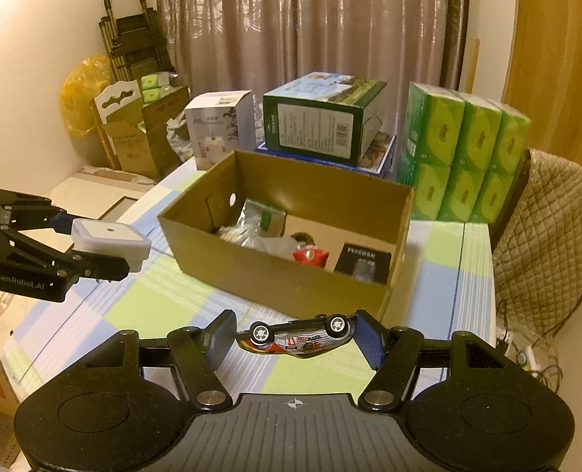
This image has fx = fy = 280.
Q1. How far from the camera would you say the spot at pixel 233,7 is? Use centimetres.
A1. 123.9

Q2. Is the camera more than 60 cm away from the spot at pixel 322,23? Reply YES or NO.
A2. YES

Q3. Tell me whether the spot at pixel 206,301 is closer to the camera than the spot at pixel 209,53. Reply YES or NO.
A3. YES

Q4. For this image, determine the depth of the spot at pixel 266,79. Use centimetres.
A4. 151.5

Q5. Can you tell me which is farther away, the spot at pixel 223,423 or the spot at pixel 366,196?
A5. spot at pixel 366,196

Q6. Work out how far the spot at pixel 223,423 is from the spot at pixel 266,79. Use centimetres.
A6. 176.3

